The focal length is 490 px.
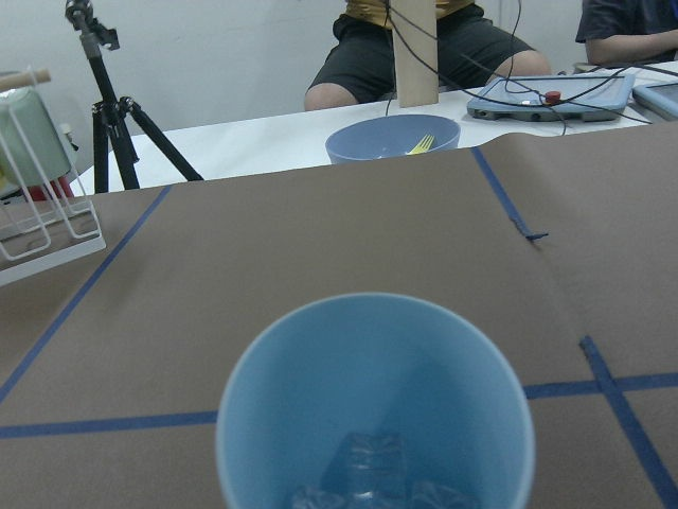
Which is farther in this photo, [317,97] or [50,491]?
[317,97]

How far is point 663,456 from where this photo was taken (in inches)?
9.87

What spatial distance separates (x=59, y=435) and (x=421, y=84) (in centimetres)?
100.4

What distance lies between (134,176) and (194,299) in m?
0.458

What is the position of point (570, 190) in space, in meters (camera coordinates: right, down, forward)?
(0.239, -0.069, 0.510)

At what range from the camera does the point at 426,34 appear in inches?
41.51

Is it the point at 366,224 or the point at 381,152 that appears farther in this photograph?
the point at 381,152

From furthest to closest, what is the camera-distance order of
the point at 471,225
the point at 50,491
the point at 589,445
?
1. the point at 471,225
2. the point at 50,491
3. the point at 589,445

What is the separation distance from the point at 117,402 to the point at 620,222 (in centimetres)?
44.3

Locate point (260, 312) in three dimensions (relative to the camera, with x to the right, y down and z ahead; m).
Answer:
(-0.066, 0.046, 0.411)

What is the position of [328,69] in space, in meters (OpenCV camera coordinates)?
(-0.028, -0.500, 1.312)

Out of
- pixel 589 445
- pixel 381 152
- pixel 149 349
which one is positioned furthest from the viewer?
pixel 381 152

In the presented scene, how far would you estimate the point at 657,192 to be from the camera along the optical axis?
479 millimetres

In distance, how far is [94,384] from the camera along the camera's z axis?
0.366m

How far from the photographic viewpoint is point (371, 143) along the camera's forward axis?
0.809 meters

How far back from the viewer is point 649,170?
0.520 m

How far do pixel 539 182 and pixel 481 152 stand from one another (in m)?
0.112

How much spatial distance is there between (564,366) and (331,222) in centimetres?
28.7

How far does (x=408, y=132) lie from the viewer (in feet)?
2.608

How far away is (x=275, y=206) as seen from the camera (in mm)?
591

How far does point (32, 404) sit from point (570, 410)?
1.196ft

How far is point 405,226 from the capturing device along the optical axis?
49.9 centimetres

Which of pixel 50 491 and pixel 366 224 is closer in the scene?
pixel 50 491
